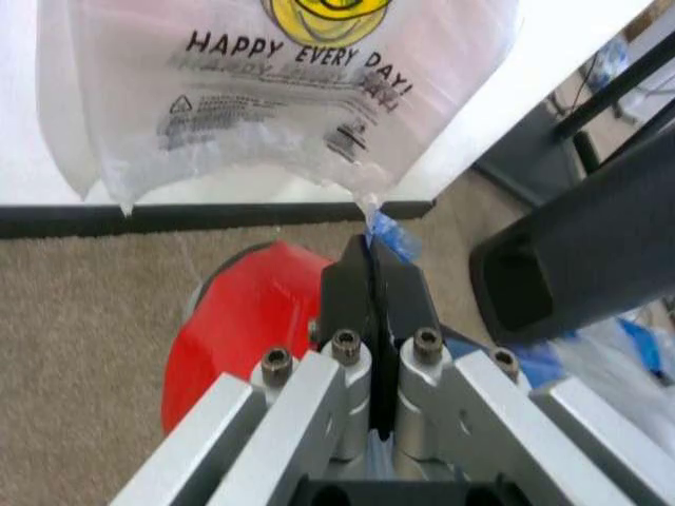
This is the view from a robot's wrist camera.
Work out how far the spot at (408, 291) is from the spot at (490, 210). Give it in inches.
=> Roughly 41.4 inches.
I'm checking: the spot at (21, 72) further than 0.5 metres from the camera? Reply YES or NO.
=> NO.
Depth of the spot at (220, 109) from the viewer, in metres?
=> Roughly 0.306 metres.
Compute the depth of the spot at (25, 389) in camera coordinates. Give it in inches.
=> Roughly 14.9 inches.
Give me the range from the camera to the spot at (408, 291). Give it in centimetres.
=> Roughly 10.6 centimetres.
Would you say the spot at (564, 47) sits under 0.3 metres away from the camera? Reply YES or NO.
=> NO.
